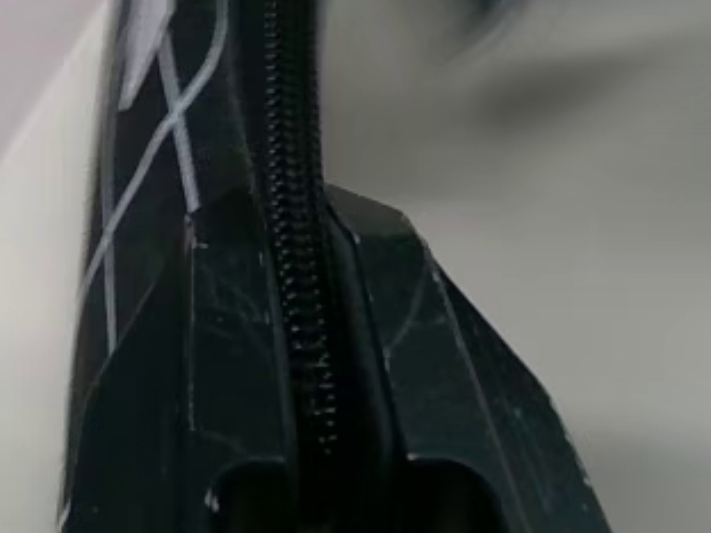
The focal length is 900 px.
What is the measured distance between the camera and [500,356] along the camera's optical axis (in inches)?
2.86

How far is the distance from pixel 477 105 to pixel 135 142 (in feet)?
0.353

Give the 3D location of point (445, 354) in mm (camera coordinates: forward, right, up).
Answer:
(71, 6, -6)

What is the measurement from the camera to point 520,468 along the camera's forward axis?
66mm

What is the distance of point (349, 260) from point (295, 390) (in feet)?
0.039

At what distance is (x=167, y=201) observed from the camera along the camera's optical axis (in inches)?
3.84

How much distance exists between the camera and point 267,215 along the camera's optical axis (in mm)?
82

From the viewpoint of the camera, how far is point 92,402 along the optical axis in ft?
0.213

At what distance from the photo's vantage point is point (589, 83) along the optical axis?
19.1cm

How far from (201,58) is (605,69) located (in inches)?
4.53

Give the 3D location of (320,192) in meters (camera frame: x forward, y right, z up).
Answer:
(0.086, -0.003, 0.007)

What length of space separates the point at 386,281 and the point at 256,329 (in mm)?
12

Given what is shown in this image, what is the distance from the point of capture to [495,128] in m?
0.193

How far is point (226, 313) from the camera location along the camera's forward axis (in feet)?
0.228

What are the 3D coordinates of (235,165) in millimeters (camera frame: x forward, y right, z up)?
(90, -12, 10)

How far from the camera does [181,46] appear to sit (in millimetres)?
104
